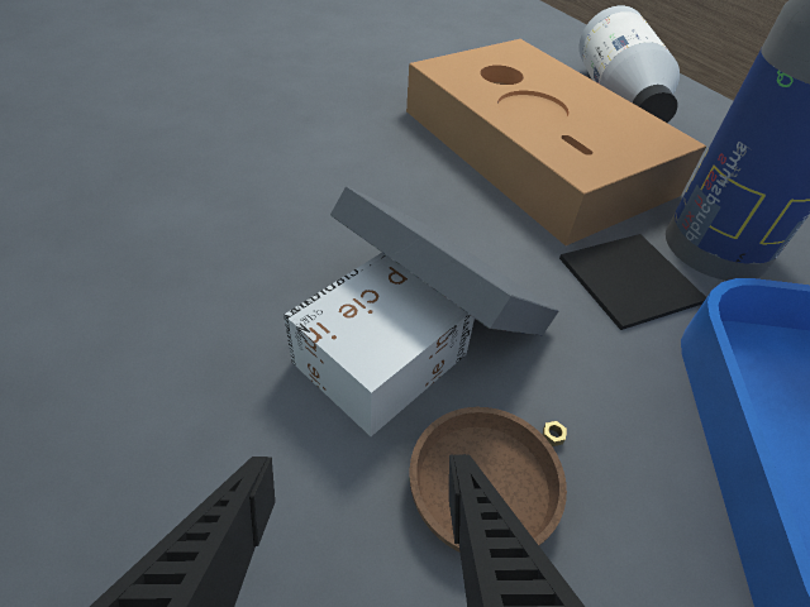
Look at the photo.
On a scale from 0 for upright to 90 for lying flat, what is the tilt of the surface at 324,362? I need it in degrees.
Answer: 0°
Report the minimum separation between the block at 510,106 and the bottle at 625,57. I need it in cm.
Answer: 1.5cm
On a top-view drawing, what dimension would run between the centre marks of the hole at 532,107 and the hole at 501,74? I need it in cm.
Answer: 5.2cm
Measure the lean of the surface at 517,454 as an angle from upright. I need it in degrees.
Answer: 90°
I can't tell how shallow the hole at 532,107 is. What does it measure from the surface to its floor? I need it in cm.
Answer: 0.3cm
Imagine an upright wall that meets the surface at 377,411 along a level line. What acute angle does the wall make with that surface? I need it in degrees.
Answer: 0°
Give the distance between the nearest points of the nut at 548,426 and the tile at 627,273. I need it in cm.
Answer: 7.8cm
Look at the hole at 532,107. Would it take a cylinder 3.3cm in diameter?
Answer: Yes
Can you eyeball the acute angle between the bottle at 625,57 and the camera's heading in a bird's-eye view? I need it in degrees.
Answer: 3°
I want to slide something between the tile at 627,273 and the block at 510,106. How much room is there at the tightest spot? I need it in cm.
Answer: 0.9cm
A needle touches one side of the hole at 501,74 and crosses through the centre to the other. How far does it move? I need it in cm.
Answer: 3.3cm
